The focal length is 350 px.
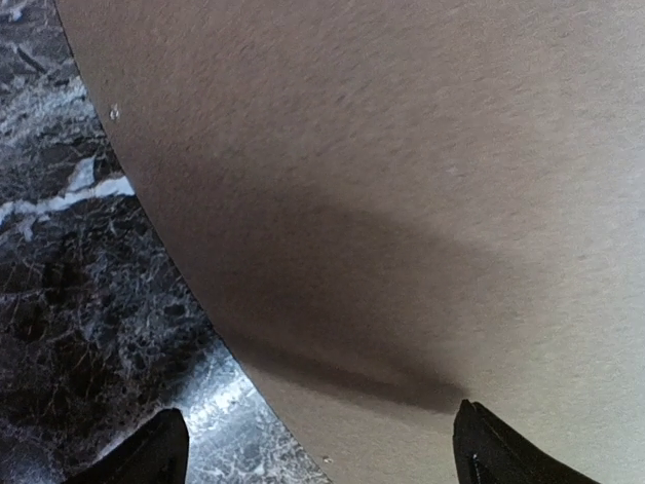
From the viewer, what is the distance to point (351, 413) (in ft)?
0.37

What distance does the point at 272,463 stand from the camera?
134mm

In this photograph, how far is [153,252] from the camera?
112 millimetres

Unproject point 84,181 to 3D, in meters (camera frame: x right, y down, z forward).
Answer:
(-0.079, -0.020, 0.097)

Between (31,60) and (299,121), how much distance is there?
104 mm

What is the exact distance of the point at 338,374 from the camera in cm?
10.6

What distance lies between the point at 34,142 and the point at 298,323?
10.5cm

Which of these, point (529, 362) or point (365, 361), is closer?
point (529, 362)

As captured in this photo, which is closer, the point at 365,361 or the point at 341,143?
the point at 341,143

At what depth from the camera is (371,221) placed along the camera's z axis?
0.254 feet

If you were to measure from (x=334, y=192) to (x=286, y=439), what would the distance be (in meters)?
0.12

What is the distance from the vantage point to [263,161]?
81 mm

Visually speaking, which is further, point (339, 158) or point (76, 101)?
point (76, 101)

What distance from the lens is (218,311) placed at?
0.376ft

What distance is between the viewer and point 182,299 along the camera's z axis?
11.8 cm

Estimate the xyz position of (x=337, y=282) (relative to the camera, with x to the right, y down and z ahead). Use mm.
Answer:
(4, 10, 89)

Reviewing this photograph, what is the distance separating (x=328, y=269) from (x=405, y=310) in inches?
0.86

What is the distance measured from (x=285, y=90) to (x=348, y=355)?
0.241 feet

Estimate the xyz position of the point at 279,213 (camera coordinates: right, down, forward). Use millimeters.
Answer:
(-10, -7, 86)

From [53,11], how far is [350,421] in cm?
19.0

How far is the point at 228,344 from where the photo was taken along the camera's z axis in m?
0.12
